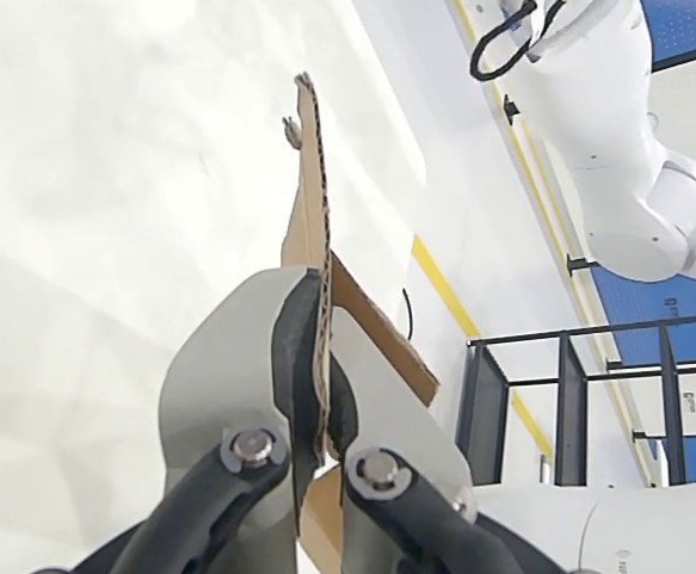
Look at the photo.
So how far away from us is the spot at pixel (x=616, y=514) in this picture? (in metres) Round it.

0.53 metres

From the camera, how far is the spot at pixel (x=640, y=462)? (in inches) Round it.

172 inches

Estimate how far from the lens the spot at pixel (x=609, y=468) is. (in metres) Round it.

3.72 metres

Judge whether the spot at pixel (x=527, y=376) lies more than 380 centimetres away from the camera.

no

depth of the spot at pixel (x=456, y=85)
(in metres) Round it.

2.91 metres

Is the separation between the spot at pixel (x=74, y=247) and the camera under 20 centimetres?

no

